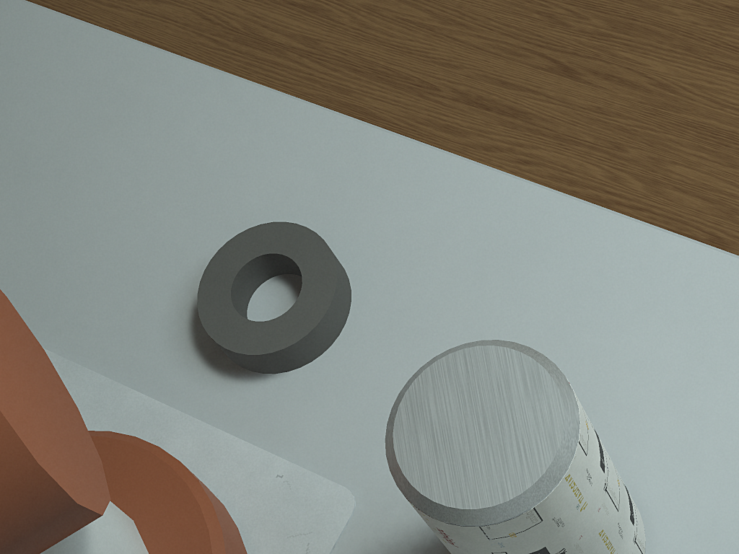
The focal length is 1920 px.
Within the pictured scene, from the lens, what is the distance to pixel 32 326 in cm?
85.5

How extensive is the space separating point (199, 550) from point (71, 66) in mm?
287

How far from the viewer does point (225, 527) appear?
748 mm

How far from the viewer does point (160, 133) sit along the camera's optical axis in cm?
88.3

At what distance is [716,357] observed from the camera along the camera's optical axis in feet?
2.441

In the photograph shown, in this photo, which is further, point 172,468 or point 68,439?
point 172,468

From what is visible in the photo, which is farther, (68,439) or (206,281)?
(206,281)

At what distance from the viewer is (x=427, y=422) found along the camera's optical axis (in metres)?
0.632

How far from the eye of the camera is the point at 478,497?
613 millimetres

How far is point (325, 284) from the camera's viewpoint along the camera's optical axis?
31.23 inches

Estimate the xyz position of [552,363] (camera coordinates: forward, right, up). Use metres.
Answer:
(0.631, 0.060, -0.029)

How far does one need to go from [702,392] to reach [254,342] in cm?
18.4

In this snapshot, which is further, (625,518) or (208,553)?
(208,553)

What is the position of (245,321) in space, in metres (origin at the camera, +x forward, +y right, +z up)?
(0.797, -0.052, -0.018)

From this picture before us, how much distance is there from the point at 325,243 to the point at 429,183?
5.5 centimetres

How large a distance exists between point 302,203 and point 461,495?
0.253 meters

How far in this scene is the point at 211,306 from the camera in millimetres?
806
